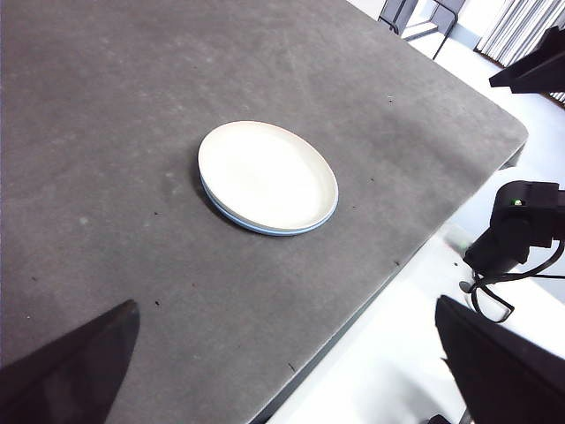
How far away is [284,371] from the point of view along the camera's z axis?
1.388ft

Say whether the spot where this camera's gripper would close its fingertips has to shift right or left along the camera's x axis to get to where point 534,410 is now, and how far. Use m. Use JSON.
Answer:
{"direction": "right", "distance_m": 0.047}

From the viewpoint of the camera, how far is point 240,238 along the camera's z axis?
1.692 ft

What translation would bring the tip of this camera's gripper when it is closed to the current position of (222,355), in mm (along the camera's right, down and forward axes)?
(-70, 118, 292)

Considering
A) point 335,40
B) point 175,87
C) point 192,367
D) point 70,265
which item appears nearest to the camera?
point 192,367

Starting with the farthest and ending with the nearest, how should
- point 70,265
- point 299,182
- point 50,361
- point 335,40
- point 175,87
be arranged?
point 335,40 → point 175,87 → point 299,182 → point 70,265 → point 50,361

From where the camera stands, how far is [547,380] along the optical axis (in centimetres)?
7.6

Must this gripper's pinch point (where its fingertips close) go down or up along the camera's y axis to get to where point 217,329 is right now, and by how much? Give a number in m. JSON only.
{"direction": "down", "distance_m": 0.096}

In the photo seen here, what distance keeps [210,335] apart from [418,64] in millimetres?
849

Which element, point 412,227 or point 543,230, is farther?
point 412,227

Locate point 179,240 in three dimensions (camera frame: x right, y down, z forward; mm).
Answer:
(-133, 34, 487)

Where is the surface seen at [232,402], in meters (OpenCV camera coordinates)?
(-0.055, 0.184, 0.390)

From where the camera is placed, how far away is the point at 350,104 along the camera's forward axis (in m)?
0.793

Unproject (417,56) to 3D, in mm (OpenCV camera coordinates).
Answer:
(323, -393, 1018)

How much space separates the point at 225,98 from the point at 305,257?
0.332 meters

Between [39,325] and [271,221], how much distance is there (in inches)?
10.97

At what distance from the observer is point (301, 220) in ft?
1.792

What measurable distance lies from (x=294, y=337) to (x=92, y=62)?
0.540 meters

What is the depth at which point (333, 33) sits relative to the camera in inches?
38.15

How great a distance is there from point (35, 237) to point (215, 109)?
0.338m

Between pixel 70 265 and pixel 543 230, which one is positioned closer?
pixel 70 265

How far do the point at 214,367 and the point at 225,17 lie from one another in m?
0.746

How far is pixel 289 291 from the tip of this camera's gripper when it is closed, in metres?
0.370

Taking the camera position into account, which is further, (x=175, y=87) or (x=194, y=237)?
(x=175, y=87)

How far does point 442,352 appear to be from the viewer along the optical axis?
490 mm

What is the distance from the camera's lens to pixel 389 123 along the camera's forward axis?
789mm

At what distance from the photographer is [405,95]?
0.878m
